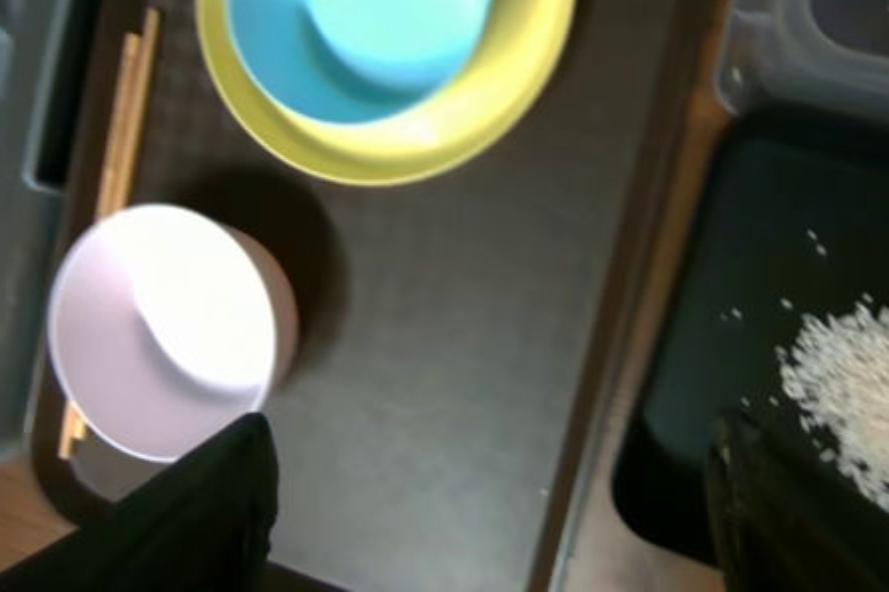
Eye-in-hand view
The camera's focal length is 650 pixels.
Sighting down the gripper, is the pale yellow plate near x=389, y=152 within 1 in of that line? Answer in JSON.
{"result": false}

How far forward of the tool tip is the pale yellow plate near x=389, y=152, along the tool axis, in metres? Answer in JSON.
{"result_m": 0.23}

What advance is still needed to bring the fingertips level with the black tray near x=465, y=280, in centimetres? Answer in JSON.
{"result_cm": 21}

